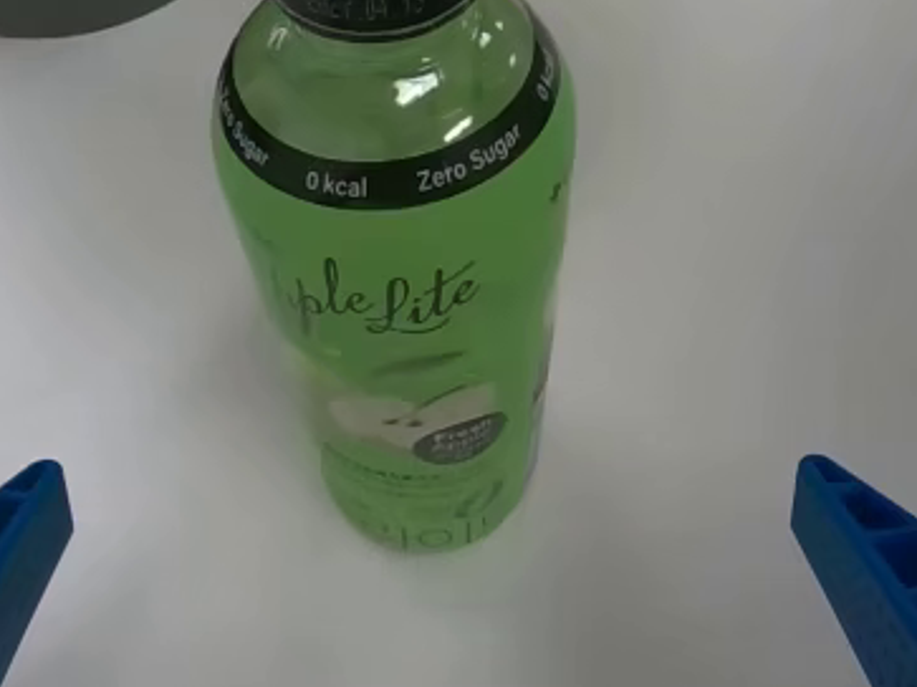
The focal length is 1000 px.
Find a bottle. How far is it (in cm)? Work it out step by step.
Location: (397, 263)
Opposite edges: (215, 161), (572, 161)
Size in the image = 572 - 215 = 357 px
Actual size ≈ 5.9 cm
Distance from the camera = focal length * actual size / size in the image = 1000 * 5.9 / 357 = 16.5 cm
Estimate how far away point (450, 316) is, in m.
0.17
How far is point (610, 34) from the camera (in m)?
0.39
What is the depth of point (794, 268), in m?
0.32
